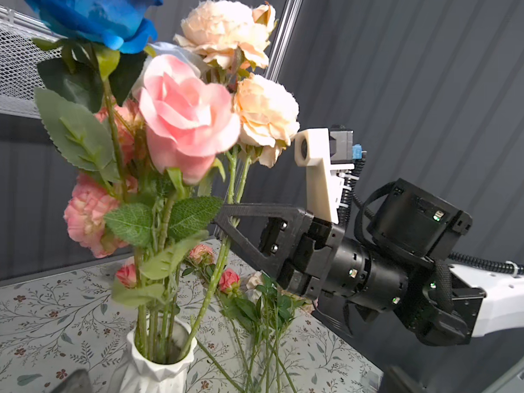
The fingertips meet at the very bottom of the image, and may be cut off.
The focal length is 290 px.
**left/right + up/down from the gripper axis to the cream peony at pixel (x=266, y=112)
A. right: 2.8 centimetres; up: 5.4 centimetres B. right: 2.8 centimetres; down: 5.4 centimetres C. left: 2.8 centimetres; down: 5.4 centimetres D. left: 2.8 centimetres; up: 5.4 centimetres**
A.

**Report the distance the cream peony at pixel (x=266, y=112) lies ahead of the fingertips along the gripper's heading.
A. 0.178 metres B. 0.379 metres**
A.

